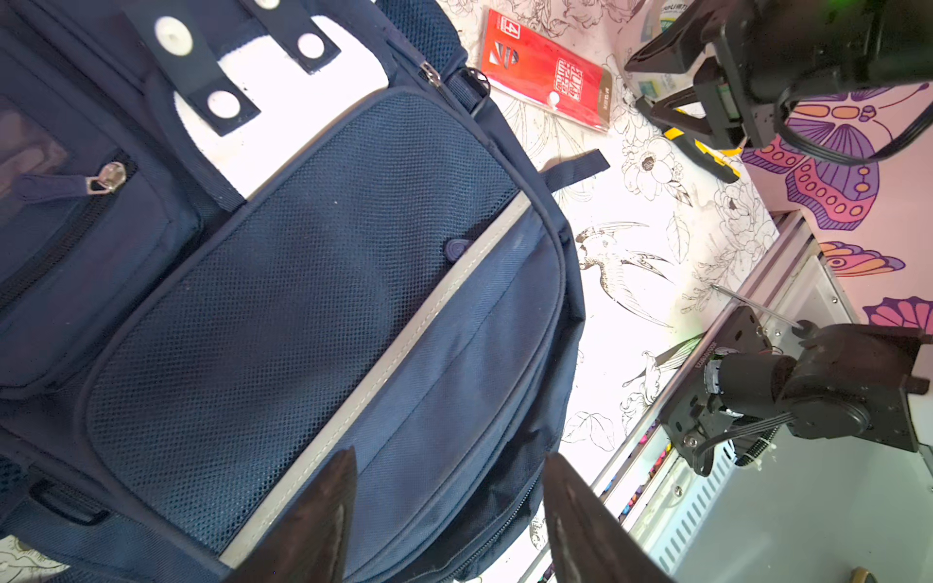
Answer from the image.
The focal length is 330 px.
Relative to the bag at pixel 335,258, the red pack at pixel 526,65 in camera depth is farther.
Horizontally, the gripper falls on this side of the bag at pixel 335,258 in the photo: right
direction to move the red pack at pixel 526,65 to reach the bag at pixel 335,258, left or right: left
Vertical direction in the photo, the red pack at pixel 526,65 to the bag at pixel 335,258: down.
